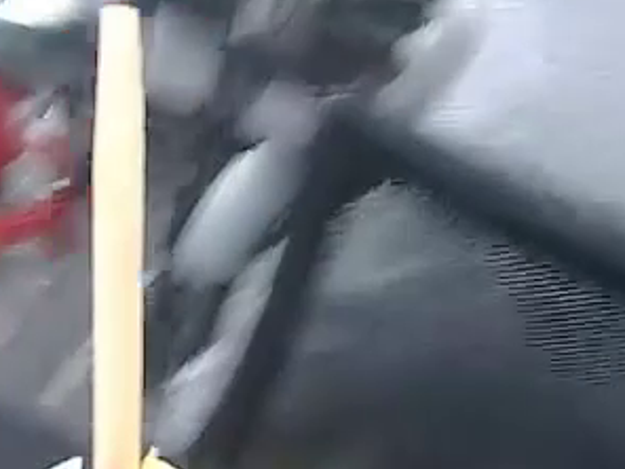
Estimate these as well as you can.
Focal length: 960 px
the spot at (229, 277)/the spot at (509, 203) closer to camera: the spot at (509, 203)
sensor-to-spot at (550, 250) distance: 18.9 inches
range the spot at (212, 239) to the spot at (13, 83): 30.1 inches
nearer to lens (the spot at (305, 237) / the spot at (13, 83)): the spot at (305, 237)
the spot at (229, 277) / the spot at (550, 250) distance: 16.2 inches
